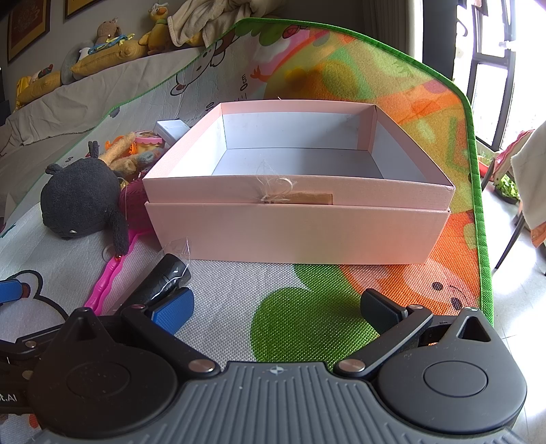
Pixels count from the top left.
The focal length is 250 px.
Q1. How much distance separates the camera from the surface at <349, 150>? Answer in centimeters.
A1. around 30.4 centimeters

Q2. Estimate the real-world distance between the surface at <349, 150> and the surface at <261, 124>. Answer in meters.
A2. around 0.115 meters

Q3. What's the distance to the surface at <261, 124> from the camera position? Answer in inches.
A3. around 11.6 inches

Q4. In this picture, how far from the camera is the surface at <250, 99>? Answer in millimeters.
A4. around 462 millimeters

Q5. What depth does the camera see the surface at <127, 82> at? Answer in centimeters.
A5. around 85.8 centimeters

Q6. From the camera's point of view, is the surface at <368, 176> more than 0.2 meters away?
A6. yep

